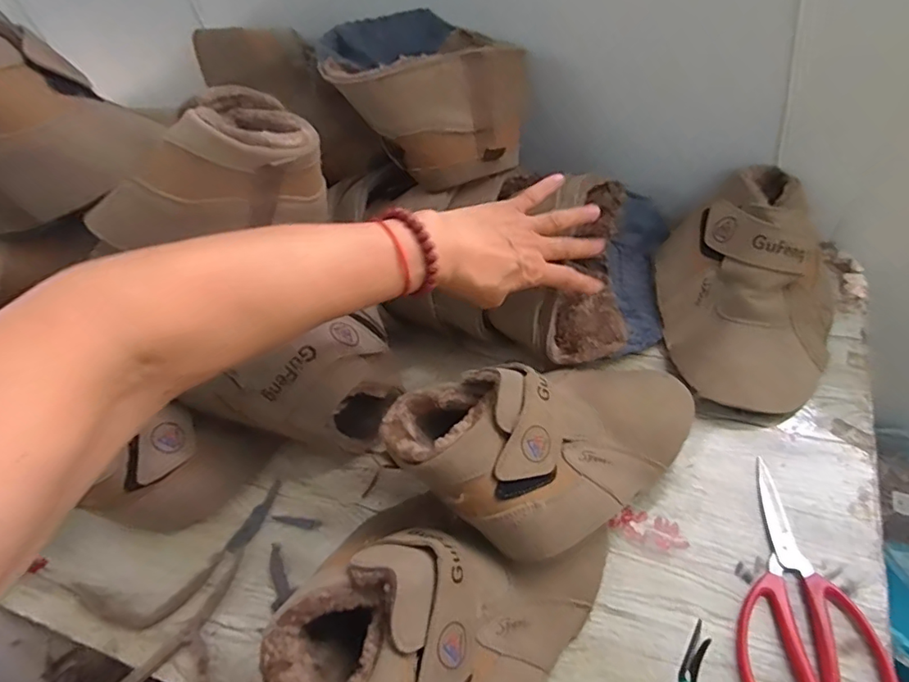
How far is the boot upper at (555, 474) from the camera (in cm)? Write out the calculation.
Edges: (379, 430), (684, 444)
Actual size ~ 24.3 cm
Size in pixels = sqrt((684 - 379)**2 + (444 - 430)**2) = 305 px
Focal length ~ 520 px
Depth = focal length * actual size / size in pixels = 520 * 24.3 / 305 = 41.4 cm
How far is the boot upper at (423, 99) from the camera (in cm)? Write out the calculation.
Edges: (318, 70), (527, 70)
Actual size ~ 21.0 cm
Size in pixels = 527 - 318 = 209 px
Depth = focal length * actual size / size in pixels = 520 * 21.0 / 209 = 52.2 cm
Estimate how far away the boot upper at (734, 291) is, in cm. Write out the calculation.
Edges: (751, 165), (751, 413)
Actual size ~ 24.3 cm
Size in pixels = 413 - 165 = 248 px
Depth = focal length * actual size / size in pixels = 520 * 24.3 / 248 = 51.0 cm
